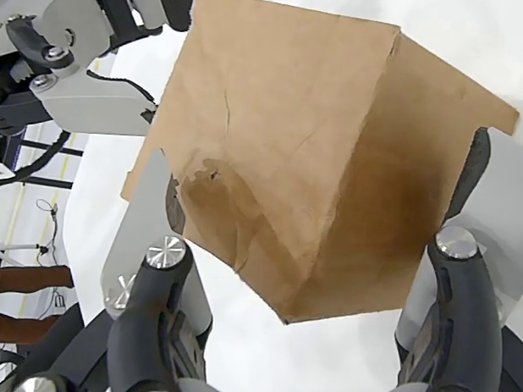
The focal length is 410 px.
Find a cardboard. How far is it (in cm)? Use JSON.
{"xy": [314, 140], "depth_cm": 9.9}
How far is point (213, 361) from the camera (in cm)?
25.0
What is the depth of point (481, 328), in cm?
6.6
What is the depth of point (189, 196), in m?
0.126
